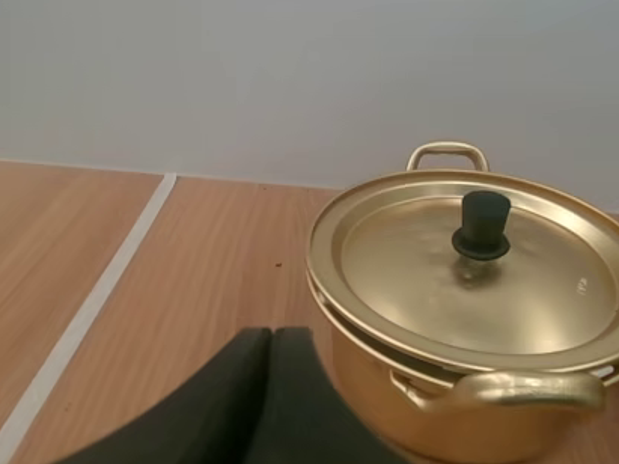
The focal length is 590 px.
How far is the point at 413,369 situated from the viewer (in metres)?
0.228

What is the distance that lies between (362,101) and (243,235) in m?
0.140

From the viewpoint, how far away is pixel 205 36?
44.2cm

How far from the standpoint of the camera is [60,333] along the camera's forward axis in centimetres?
33.6

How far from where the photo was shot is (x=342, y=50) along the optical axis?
0.436m

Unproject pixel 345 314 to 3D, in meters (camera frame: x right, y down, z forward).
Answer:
(0.015, 0.035, 0.248)

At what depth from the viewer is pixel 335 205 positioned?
32.4 centimetres

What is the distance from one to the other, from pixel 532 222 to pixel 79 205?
1.087ft

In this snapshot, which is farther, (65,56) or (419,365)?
(65,56)

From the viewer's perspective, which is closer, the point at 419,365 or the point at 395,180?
the point at 419,365

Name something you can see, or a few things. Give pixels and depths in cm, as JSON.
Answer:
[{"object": "pot", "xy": [484, 378], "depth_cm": 20.2}, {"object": "black knob", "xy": [482, 225], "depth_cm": 27.0}]

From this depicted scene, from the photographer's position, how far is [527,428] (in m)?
0.238

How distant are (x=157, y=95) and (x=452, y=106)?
234mm

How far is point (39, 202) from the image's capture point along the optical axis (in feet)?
1.504

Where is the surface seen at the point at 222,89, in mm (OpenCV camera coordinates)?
(-68, -112, 463)

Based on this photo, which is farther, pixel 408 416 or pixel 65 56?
pixel 65 56

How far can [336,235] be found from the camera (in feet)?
0.989

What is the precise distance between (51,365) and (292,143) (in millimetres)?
251
